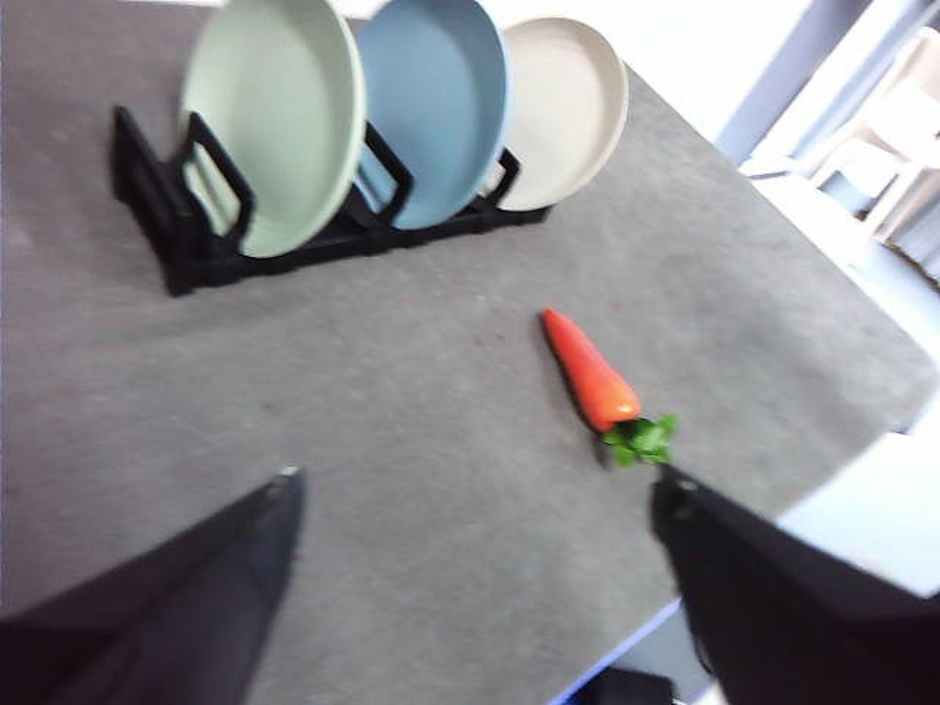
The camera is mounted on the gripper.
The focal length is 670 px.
required lateral move for the rack near (197, 257): left
sideways alignment to the carrot near (608, 403): right 10.4 cm
remaining fingertip advance to the rack near (197, 257): 36.5 cm
the carrot near (608, 403) approach depth from the jaw tips: 38.0 cm
